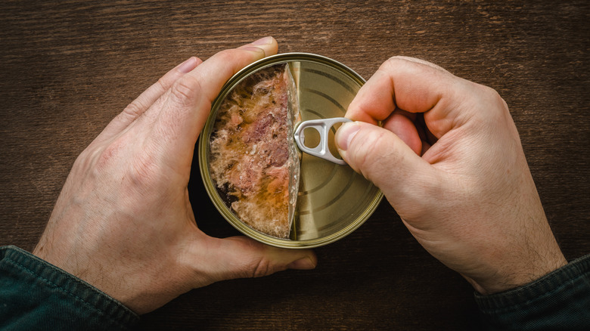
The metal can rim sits 18.3cm from the camera.
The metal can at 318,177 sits 19.5cm from the camera.
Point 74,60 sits 24.3cm from the camera.
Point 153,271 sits 19.2cm from the camera.
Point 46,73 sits 24.4cm from the camera.
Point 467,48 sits 24.1cm from the camera.
